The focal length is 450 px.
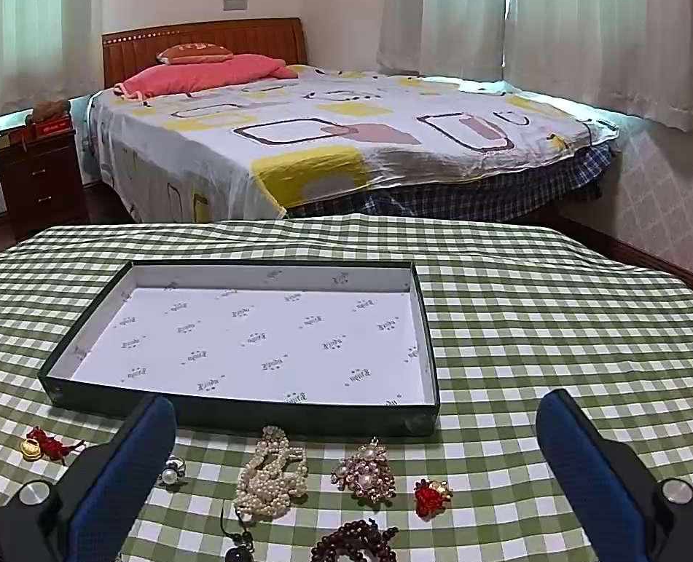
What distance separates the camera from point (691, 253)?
1.313 metres

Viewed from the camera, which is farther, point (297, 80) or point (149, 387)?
point (297, 80)

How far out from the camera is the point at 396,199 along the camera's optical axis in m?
0.877

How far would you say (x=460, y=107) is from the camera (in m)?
1.310

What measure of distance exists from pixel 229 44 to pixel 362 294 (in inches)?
103.08

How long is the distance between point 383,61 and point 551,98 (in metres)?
0.983

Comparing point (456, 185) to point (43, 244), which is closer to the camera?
point (43, 244)

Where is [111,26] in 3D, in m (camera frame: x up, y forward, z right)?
(1.467, 2.014, -1.365)

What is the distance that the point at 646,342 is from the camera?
0.396m

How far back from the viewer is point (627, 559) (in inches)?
2.27

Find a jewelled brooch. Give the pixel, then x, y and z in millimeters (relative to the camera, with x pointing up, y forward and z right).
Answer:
[366, 471], at (-124, 271, 13)

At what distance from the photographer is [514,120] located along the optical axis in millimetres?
1277

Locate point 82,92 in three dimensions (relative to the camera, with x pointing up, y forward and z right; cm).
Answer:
(103.2, 198.2, -145.4)

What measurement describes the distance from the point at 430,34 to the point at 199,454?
6.828 feet

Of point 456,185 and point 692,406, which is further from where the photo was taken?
point 456,185

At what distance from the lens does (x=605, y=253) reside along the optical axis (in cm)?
160.9

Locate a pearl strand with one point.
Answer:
[272,475]

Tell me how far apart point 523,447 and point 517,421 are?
0.028 meters

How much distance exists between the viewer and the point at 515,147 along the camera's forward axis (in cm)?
112.5
